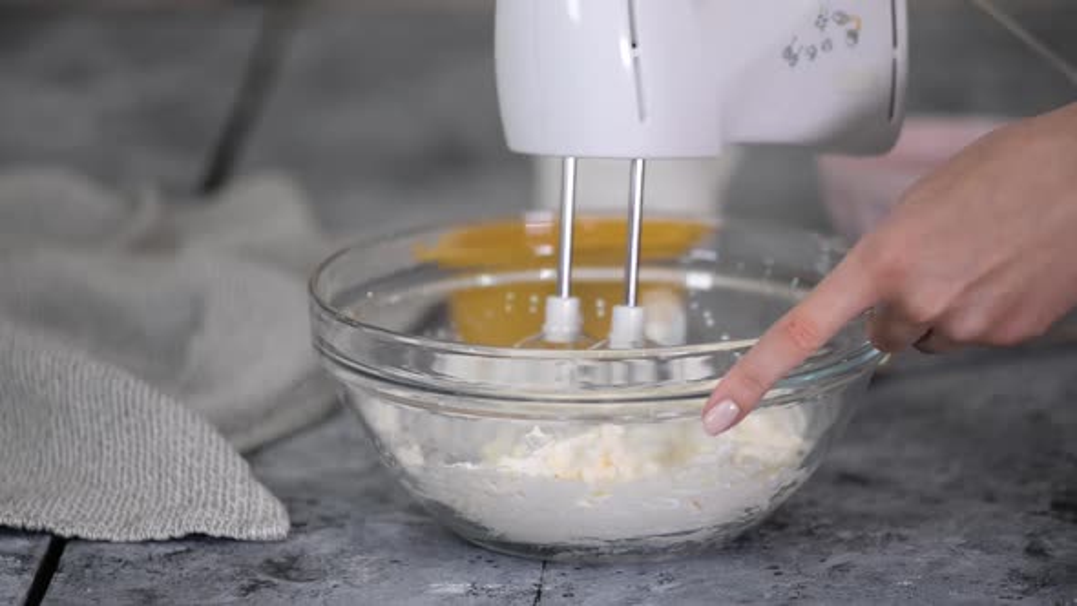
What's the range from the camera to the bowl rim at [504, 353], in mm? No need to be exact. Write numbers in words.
Eight hundred twenty-five millimetres

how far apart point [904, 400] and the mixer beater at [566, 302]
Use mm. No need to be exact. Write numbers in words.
Two hundred fifty-six millimetres

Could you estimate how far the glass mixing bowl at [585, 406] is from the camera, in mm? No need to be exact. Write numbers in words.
Eight hundred thirty-eight millimetres

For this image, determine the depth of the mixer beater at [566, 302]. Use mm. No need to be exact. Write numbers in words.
Nine hundred nine millimetres

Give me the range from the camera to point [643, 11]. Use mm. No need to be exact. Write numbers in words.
Eight hundred thirty-three millimetres

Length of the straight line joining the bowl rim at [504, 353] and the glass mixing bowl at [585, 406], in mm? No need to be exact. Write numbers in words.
Thirty-nine millimetres

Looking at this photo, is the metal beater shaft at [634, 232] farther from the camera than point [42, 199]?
Nope

